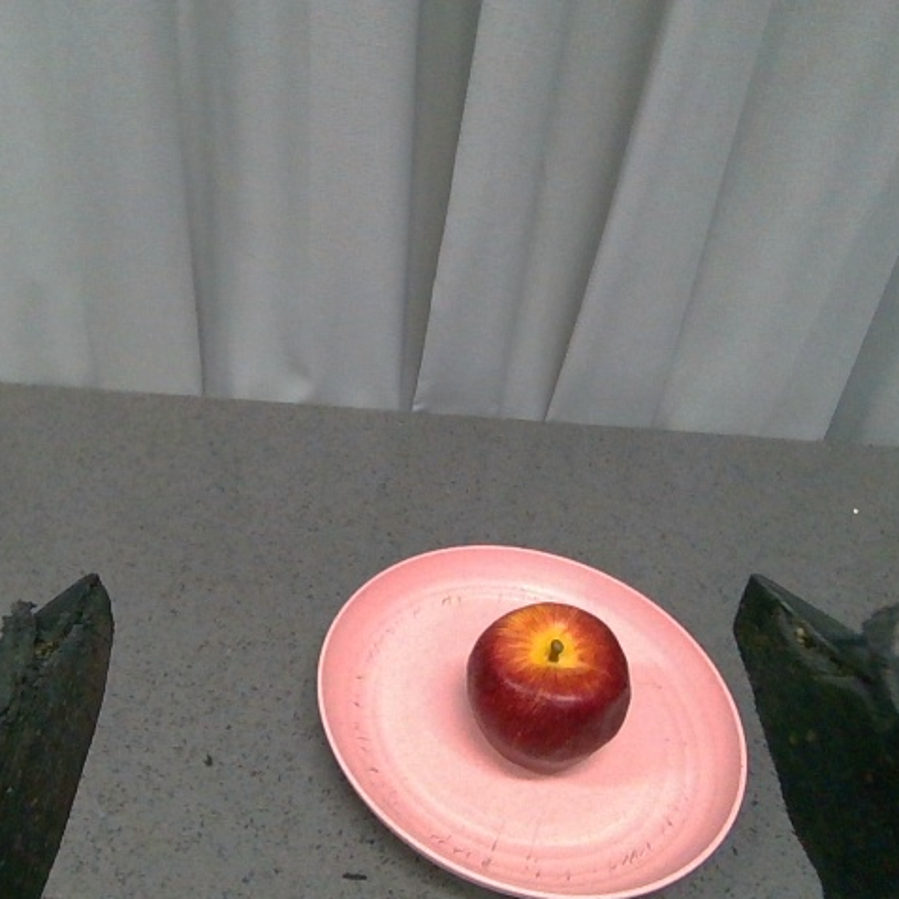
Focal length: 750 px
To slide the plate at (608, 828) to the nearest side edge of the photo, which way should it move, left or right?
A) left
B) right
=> B
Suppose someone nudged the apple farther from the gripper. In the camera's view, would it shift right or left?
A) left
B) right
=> B
